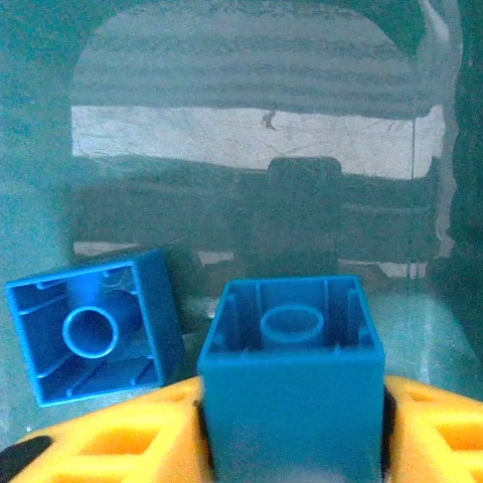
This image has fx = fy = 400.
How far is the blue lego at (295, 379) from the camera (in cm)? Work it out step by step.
True span ≈ 3.2 cm
Endpoints: (203, 379), (382, 379)
Apparent span = 382 - 203 = 179 px
Depth = focal length × true span / apparent span = 400 × 3.2 / 179 = 7.2 cm
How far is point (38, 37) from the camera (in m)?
0.106
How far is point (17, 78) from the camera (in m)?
0.107
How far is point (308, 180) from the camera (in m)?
0.113
